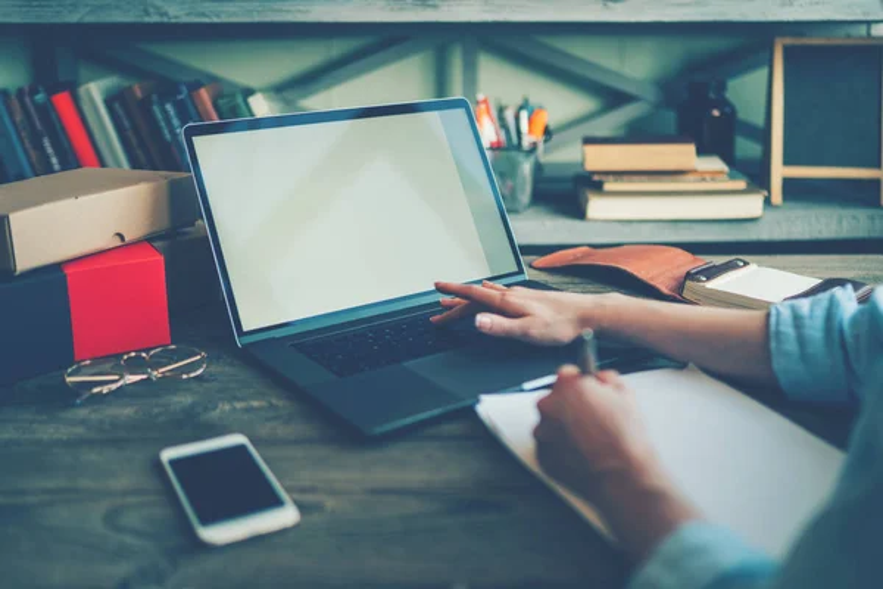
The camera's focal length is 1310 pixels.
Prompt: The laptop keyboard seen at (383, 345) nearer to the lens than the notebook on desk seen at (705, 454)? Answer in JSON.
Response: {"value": false}

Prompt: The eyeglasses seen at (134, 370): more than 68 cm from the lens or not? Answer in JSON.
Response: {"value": true}

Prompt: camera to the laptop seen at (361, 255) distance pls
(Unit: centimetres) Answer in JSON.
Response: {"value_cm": 139.4}

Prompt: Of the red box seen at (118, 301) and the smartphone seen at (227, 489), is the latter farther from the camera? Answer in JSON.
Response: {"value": false}

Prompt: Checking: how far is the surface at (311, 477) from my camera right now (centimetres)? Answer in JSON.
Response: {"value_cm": 105.0}

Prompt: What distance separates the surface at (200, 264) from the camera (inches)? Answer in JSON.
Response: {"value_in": 55.0}

